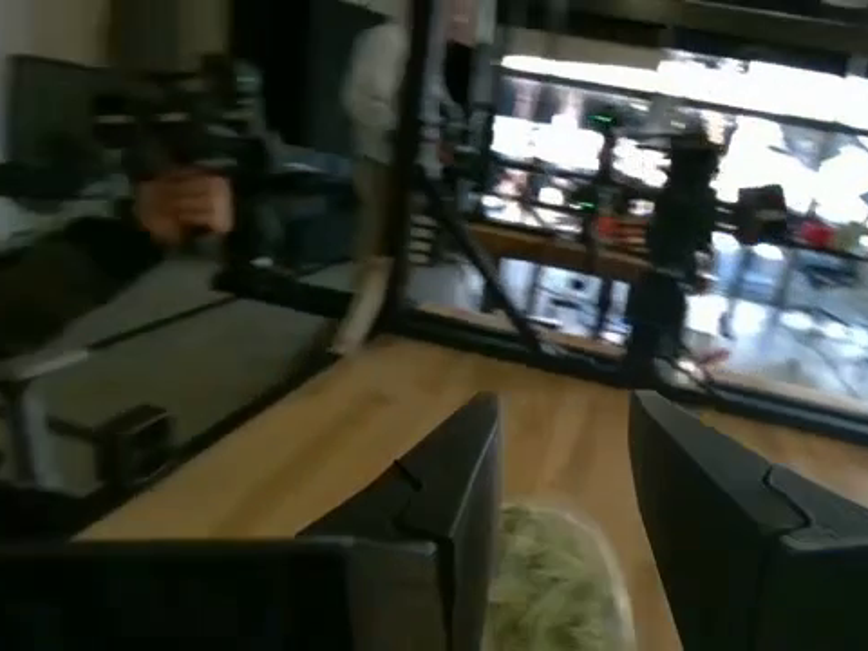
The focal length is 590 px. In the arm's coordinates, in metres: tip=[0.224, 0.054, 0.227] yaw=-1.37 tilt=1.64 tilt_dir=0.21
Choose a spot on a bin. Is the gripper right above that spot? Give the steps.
Bin: at (554, 561)
Spot straight below the gripper: below the picture
Error right in the picture ≈ 0.033 m
Error up in the picture ≈ 0.206 m
Picture right, in the arm's axes = (cos(yaw), sin(yaw)) = (cos(-1.37), sin(-1.37)) = (0.199, -0.980)
Picture up, in the arm's axes = (-sin(yaw), cos(yaw)) = (0.980, 0.199)
Move = error right * picture right + error up * picture up = 0.033 * (0.199, -0.980) + 0.206 * (0.980, 0.199) = (0.208, 0.009) m
Target = tip + move = (0.224, 0.054) + (0.208, 0.009) = (0.432, 0.063) m
Length of the move = sqrt(0.208^2 + 0.009^2) = 0.208 m
Lined up (within 0.02 m)? 0.208 >= 0.02, so no
